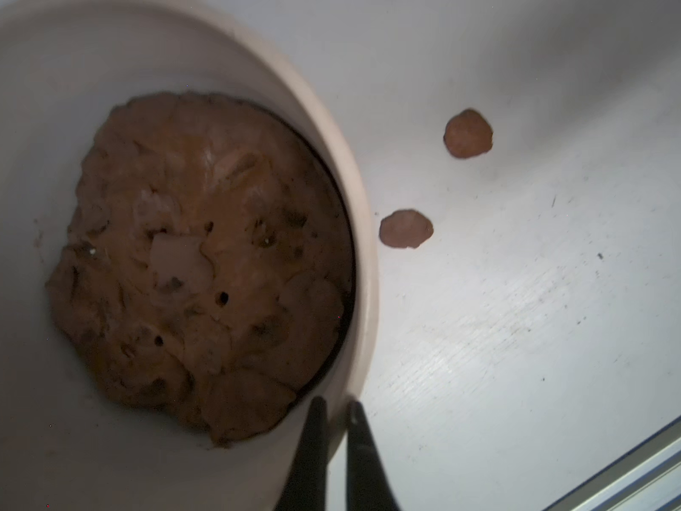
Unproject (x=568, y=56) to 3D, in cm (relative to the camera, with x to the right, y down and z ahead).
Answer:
(19.6, -16.0, 24.5)

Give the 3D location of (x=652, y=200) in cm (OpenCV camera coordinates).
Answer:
(26.7, -4.4, 24.7)

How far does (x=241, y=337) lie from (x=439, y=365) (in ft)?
0.614

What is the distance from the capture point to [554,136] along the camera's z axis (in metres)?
0.249

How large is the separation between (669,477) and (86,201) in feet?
1.597

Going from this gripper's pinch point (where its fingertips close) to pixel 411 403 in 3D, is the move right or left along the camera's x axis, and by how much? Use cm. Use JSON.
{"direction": "right", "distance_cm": 6.6}

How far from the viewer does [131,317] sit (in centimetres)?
15.8

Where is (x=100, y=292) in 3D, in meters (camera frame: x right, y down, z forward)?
(-0.135, 0.019, 0.160)

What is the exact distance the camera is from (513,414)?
0.863ft

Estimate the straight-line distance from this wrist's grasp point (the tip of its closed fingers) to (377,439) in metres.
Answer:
0.211

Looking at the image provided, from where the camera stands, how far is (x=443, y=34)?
9.83 inches

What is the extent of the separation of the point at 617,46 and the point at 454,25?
137 mm

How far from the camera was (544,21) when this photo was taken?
0.801 ft

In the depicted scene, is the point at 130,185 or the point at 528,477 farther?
the point at 528,477

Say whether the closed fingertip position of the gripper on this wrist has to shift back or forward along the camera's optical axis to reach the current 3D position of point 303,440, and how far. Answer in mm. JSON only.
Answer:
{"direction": "back", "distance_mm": 20}

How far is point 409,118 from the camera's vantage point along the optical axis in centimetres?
25.5

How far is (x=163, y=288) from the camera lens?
15.3cm

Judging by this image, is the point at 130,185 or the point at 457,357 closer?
the point at 130,185

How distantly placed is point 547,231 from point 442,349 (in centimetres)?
13.4

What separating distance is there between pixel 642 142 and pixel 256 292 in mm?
335

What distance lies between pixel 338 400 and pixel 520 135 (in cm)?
26.3

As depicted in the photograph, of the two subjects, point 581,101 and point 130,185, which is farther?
point 581,101

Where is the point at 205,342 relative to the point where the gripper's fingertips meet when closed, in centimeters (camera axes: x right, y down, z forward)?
(-7.3, -0.4, 6.0)

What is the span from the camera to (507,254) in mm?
256

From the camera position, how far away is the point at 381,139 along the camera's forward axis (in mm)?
257
